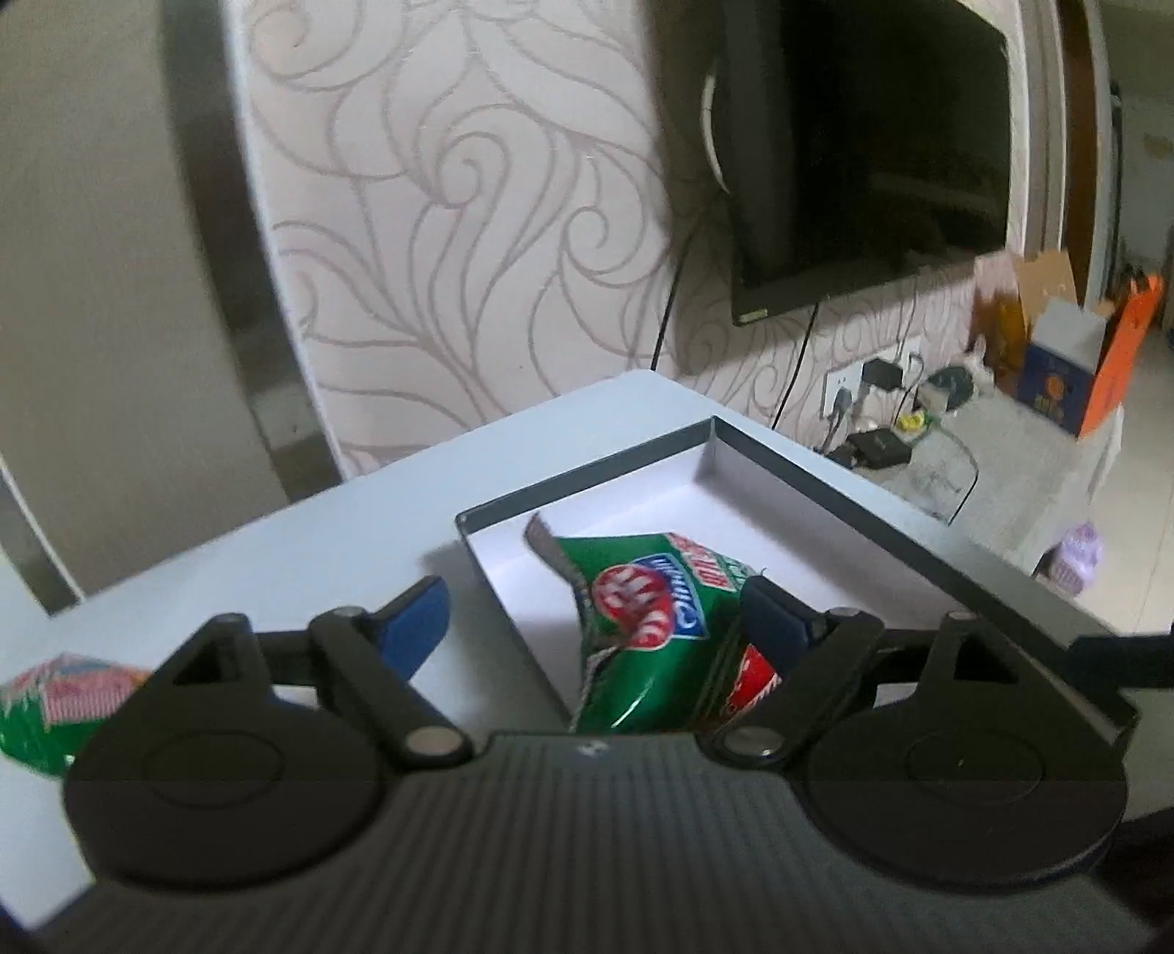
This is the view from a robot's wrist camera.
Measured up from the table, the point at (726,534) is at 0.0 centimeters.
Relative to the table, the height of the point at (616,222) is 11.8 centimeters.
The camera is 21.0 centimeters above the table.
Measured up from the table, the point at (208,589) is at 0.0 centimeters.
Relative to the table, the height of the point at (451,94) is 27.8 centimeters.
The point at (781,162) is 17.8 centimeters above the table.
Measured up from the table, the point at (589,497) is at 2.4 centimeters.
